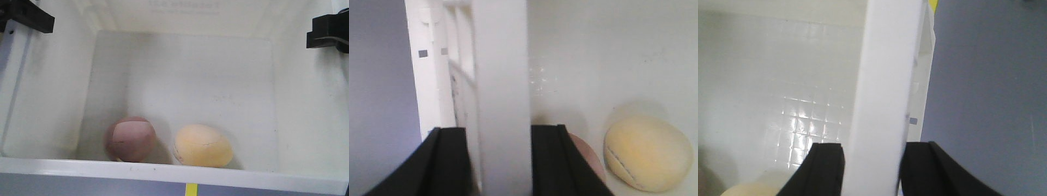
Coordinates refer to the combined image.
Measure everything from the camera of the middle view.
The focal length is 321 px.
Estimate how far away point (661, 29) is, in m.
0.364
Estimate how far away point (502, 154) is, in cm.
7.8
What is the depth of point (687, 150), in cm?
30.6
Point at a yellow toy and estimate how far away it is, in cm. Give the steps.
Pixel: (649, 152)
Opposite edges: (620, 179), (668, 122)
Apparent size = √((668 - 620)² + (179 - 122)²) = 75 px
Real size ≈ 7.8 cm
Depth = focal length × real size / apparent size = 321 × 7.8 / 75 = 33.4 cm
